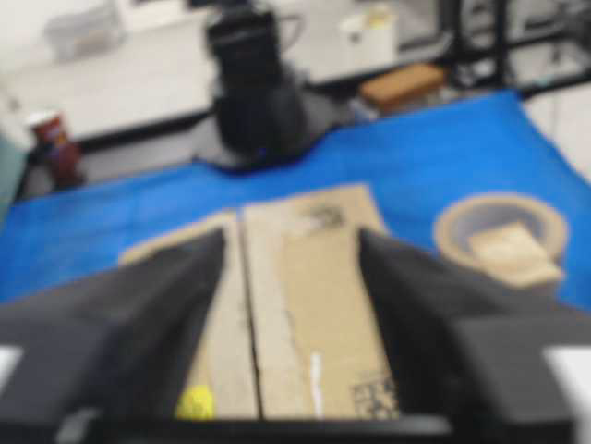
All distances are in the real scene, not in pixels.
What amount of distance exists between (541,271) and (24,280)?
547 mm

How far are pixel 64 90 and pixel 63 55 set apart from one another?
2.190ft

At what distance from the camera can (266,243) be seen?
0.44 meters

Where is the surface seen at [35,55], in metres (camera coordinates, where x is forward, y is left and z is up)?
(4.541, 1.938, 1.255)

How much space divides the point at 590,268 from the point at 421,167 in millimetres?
232

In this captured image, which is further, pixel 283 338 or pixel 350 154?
pixel 350 154

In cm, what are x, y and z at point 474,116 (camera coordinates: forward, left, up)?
(75.0, -24.1, 13.0)

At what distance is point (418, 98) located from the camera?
0.83 metres

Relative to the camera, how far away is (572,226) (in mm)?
551

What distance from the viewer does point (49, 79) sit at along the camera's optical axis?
14.899 feet

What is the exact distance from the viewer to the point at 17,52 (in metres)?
4.39

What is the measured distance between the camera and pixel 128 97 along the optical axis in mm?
3969

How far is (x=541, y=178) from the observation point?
2.035ft

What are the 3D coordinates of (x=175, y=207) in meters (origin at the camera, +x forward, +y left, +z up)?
(0.732, 0.136, 0.013)

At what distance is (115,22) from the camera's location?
15.615 feet

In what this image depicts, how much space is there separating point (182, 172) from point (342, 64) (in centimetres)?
235.1

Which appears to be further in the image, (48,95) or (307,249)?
(48,95)

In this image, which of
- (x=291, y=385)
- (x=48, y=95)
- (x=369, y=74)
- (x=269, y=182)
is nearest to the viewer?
(x=291, y=385)

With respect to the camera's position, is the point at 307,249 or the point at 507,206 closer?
the point at 307,249

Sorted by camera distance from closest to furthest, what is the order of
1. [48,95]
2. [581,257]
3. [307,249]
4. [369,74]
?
[307,249] < [581,257] < [369,74] < [48,95]

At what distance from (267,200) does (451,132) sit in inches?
9.66

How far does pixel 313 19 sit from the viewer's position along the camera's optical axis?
12.218ft

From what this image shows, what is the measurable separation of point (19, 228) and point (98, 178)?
132mm
